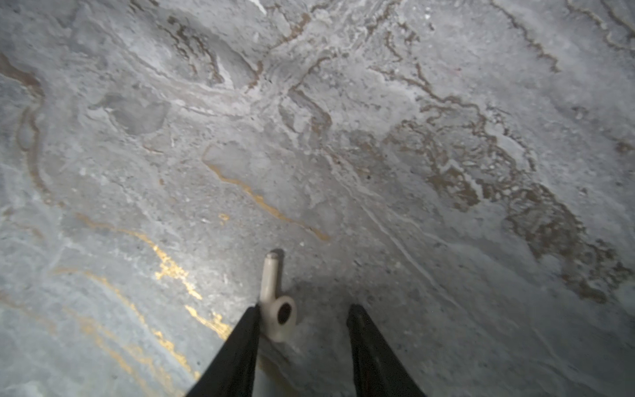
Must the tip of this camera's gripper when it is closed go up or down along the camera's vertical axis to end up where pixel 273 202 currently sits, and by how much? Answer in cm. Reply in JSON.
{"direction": "up", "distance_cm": 4.6}

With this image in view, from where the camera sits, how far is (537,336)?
3.84 inches

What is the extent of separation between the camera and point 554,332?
0.098 m

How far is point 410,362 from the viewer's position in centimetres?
9.7

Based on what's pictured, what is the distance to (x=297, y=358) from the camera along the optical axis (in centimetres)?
9.7

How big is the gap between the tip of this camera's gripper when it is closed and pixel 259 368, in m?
0.029

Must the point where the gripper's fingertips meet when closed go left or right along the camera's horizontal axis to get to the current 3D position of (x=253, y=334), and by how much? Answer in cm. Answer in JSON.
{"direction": "left", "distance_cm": 1.8}

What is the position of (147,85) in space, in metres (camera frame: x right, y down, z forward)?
(-0.076, -0.049, 0.107)

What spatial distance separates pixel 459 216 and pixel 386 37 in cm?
8.7

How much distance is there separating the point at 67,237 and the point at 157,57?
3.50 inches

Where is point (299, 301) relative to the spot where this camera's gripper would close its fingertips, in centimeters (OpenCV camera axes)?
(-0.2, -0.5, 0.4)

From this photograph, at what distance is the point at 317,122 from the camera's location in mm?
105

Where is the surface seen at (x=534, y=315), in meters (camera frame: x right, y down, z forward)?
(0.102, 0.051, 0.098)

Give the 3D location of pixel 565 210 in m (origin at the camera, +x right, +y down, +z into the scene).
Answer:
(0.120, 0.007, 0.102)

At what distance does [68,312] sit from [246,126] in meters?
0.111

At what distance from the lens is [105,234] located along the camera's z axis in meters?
0.101

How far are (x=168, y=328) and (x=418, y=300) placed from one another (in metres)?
0.111

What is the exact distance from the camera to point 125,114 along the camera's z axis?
0.105m

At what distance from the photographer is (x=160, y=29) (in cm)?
10.9

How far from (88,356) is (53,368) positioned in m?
0.016

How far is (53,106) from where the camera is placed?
0.347 feet

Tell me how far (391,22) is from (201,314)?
15.7 cm
